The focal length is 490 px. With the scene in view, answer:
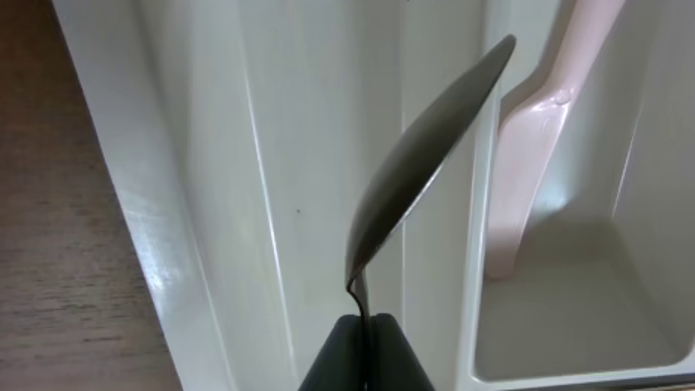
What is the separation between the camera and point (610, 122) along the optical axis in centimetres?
16.4

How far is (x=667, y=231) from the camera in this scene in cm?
15.4

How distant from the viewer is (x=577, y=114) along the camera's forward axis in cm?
16.6

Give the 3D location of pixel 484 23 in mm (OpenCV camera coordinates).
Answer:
(42, -53, 145)

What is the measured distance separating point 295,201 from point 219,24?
0.069 metres

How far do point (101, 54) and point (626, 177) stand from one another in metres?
0.168

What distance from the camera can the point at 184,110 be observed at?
0.148 meters

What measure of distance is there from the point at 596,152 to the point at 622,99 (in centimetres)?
2.2

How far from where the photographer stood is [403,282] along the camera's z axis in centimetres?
19.7

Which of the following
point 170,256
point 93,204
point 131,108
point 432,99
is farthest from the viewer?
point 93,204

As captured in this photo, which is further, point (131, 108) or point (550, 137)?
point (550, 137)

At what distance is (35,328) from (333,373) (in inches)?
7.88

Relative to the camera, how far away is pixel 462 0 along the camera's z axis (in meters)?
0.142

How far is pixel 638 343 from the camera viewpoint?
17.0cm

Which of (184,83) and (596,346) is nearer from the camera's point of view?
(184,83)

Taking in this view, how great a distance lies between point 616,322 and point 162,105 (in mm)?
169

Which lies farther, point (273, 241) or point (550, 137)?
point (273, 241)

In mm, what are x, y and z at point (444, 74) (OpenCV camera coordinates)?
(31, -39, 155)

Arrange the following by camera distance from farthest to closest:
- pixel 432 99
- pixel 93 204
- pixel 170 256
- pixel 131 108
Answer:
pixel 93 204, pixel 432 99, pixel 170 256, pixel 131 108

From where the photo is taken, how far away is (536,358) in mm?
172

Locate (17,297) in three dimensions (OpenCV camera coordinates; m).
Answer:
(-0.135, 0.042, 0.208)

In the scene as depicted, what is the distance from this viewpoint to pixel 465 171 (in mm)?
138

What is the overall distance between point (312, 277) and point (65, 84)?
0.114 m
